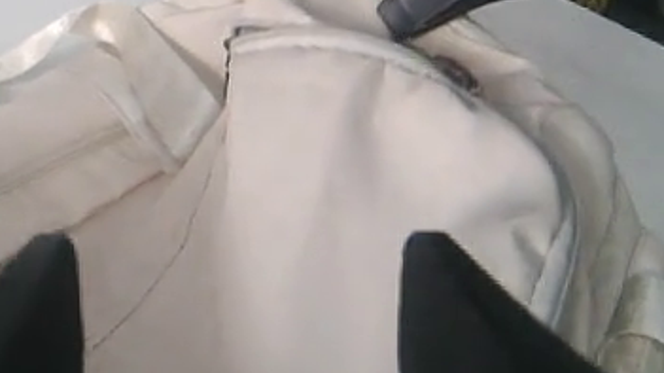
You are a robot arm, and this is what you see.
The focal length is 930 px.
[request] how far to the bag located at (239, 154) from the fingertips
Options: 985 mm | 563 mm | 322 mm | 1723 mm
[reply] 322 mm
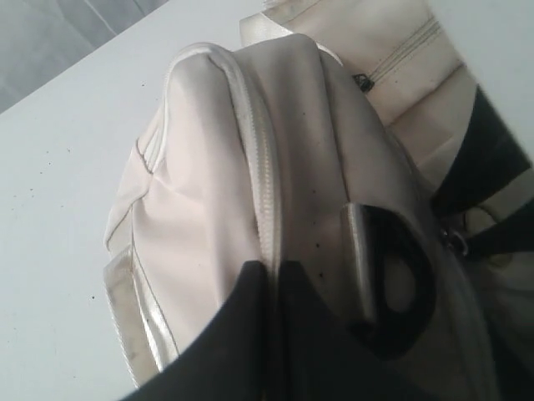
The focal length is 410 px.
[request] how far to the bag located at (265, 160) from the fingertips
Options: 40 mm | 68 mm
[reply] 40 mm
